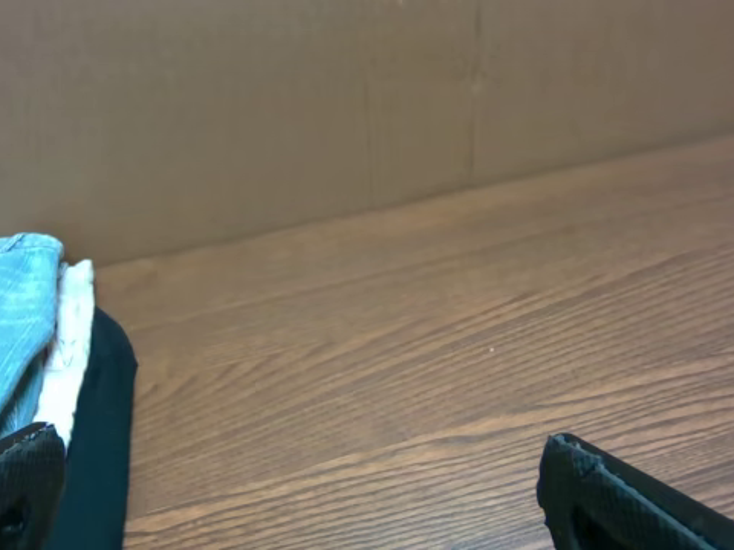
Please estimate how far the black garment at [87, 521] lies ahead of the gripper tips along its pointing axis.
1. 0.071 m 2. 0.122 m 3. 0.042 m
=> 2
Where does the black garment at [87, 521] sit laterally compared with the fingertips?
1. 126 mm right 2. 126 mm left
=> 2
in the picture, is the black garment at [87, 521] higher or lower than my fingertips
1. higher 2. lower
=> 2
